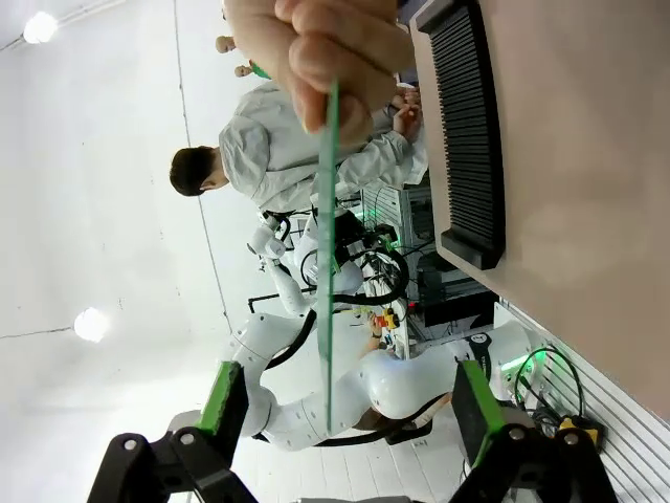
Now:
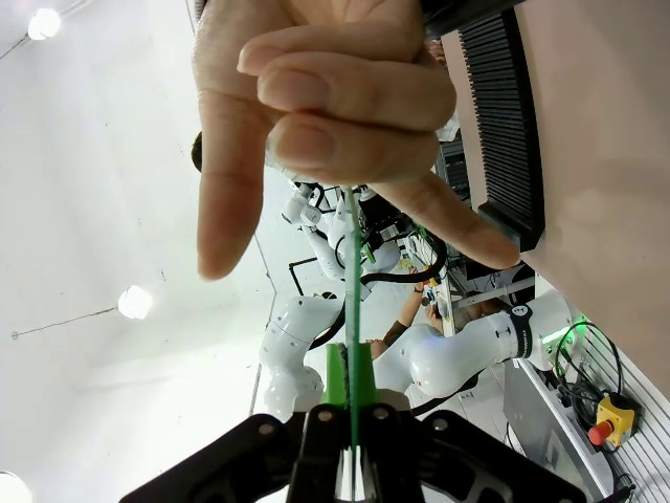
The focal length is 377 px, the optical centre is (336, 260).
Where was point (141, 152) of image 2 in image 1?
[113, 175]
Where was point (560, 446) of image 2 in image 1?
hidden
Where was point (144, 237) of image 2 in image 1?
[107, 262]
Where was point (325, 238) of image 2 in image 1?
[287, 272]
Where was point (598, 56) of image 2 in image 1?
[558, 77]
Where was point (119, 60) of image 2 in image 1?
[104, 79]
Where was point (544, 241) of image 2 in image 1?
[504, 260]
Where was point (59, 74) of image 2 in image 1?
[44, 84]
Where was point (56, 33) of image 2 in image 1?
[50, 38]
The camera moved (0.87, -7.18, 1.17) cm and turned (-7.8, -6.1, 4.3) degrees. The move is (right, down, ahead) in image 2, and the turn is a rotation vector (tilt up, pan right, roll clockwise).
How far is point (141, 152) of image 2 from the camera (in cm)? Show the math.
In image 1: (113, 175)
Lens distortion: too large to triangulate
Estimated depth ≈ 437.7 cm
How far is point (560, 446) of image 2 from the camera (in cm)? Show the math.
In image 1: hidden, so can't triangulate
Estimated depth ≈ 74.6 cm
